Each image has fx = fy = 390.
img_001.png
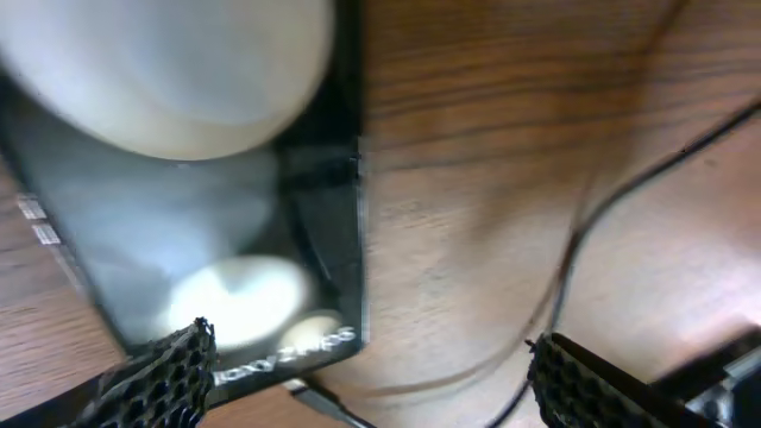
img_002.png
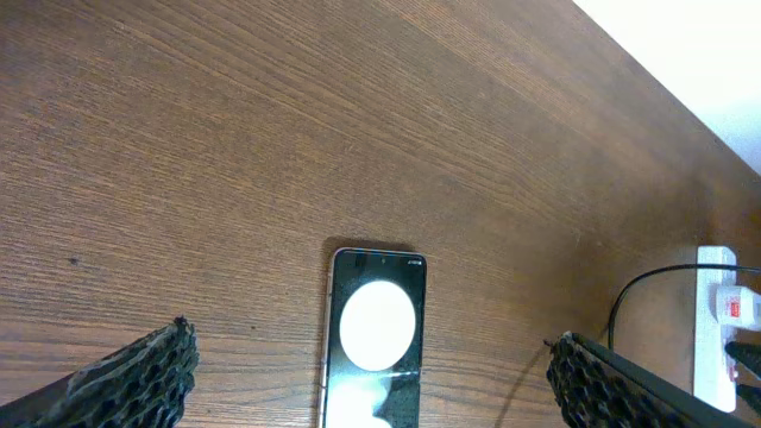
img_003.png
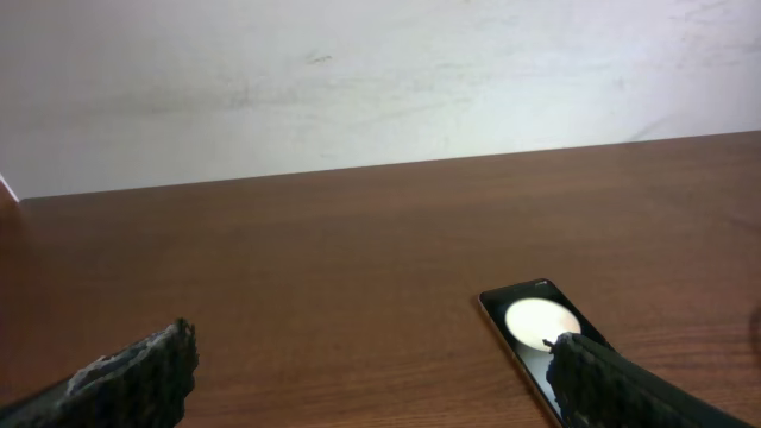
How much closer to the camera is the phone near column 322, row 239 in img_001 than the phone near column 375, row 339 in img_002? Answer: 13.0 cm.
